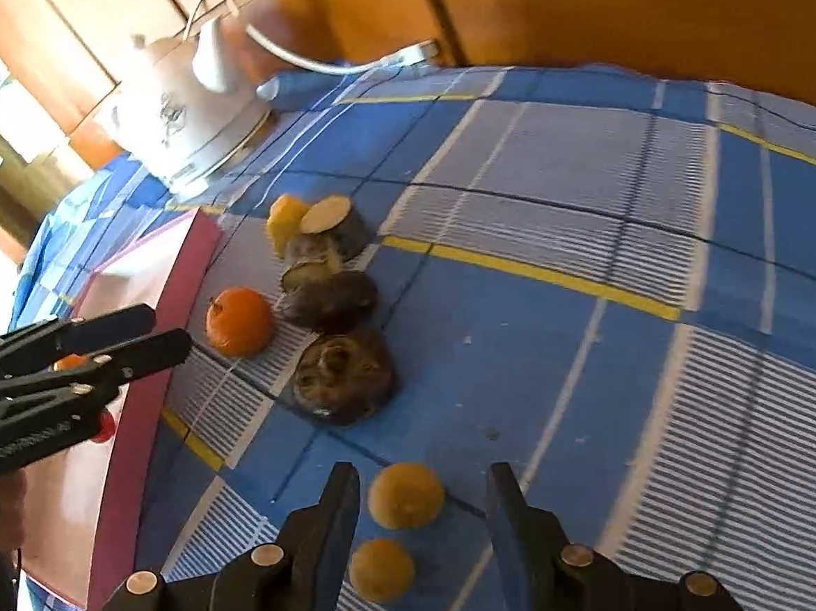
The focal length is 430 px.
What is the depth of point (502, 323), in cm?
19.0
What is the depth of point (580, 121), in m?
0.238
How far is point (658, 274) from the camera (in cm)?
17.3
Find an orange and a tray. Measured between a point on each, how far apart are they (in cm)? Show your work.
Orange: at (238, 321), depth ≈ 21.1 cm
Tray: at (152, 403), depth ≈ 23.0 cm
Offset across the image ≈ 8.7 cm
Depth offset = 23.0 - 21.1 = 1.9 cm
Distance = √(offset across the image² + depth offset²) = √(8.7² + 1.9²) = 8.9 cm
